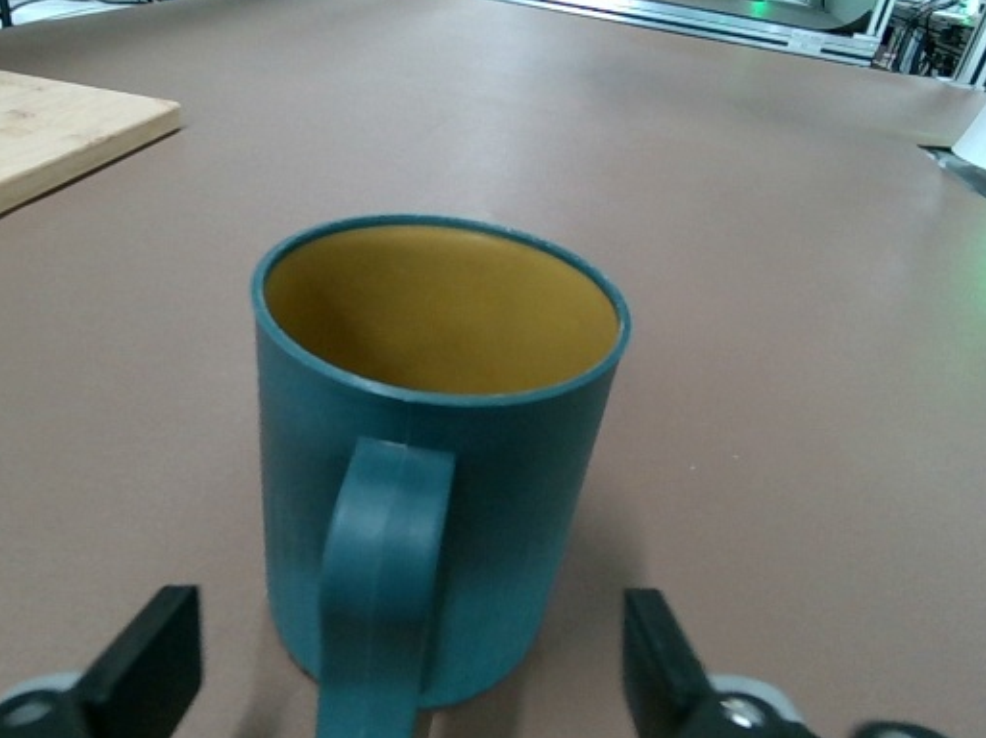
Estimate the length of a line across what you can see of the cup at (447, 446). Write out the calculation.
Actual size ~ 11.9 cm
Edge pixels: (437, 217), (460, 702)
Apparent size = sqrt((460 - 437)**2 + (702 - 217)**2) = 486 px
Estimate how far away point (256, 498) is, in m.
0.227
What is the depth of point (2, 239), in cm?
34.7
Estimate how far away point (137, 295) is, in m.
0.319
